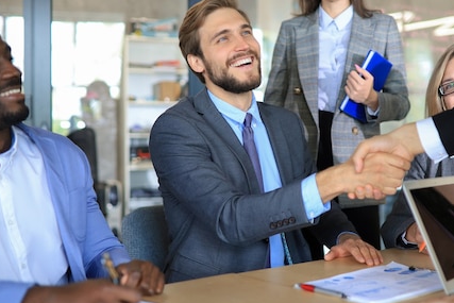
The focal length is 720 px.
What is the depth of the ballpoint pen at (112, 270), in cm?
148.7
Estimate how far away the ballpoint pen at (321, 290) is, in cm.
165.3
